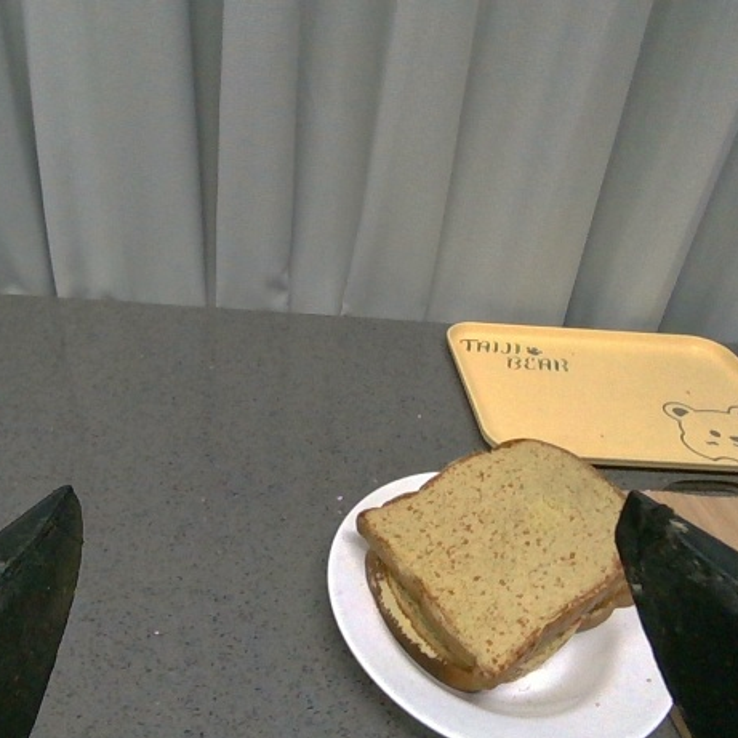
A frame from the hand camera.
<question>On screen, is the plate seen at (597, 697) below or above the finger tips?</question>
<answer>Below</answer>
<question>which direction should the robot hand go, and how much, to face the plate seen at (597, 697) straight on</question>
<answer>157 mm right, 242 mm down</answer>
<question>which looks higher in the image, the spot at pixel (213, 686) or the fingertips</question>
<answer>The fingertips</answer>
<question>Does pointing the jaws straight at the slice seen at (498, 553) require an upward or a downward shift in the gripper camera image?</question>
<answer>Down</answer>
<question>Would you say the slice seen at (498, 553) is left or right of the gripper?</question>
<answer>Right</answer>
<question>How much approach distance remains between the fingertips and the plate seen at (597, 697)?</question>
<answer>133 mm</answer>
